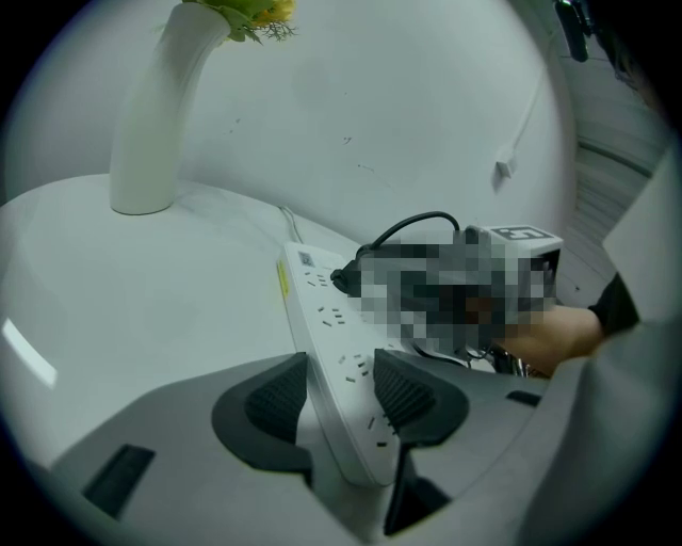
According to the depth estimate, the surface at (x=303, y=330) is 115 mm from the camera.
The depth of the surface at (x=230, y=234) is 186 mm.
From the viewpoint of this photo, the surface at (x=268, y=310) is 136 mm away.
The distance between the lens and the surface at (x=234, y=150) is 272 mm.
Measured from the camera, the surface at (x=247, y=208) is 266 mm away.
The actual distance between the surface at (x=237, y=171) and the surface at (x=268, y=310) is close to 362 mm.
